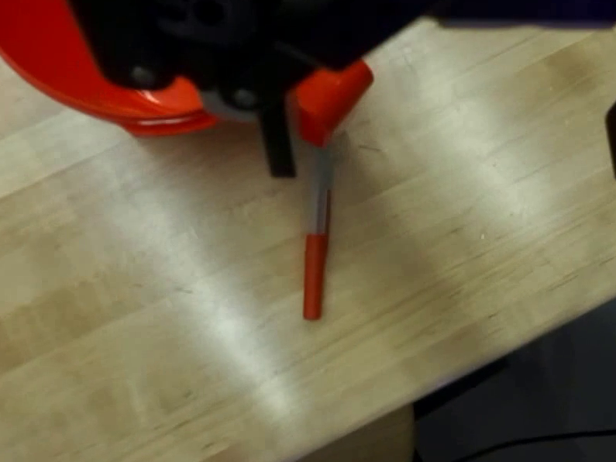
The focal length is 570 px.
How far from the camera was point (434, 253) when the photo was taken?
0.911 feet

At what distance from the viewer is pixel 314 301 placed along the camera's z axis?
0.894ft

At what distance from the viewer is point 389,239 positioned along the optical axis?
279 mm

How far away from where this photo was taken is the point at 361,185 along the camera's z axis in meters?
0.280

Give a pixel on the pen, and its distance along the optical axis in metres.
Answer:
[315,274], 0.272 metres

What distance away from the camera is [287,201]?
0.919ft

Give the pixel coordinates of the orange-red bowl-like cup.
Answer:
[24,26]
